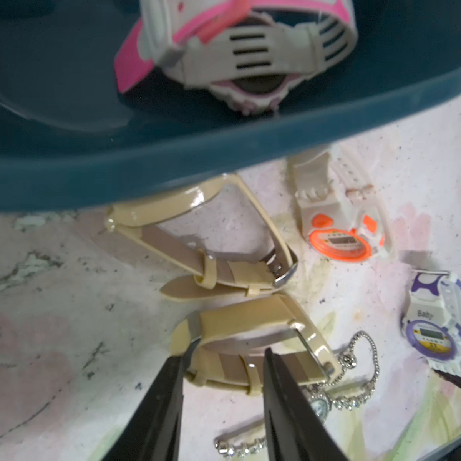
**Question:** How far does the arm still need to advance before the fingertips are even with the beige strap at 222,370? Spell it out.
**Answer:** eight millimetres

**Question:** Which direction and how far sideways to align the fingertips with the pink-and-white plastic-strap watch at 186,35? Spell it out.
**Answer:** left: nine millimetres

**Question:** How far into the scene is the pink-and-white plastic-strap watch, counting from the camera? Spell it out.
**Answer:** sixty-three millimetres

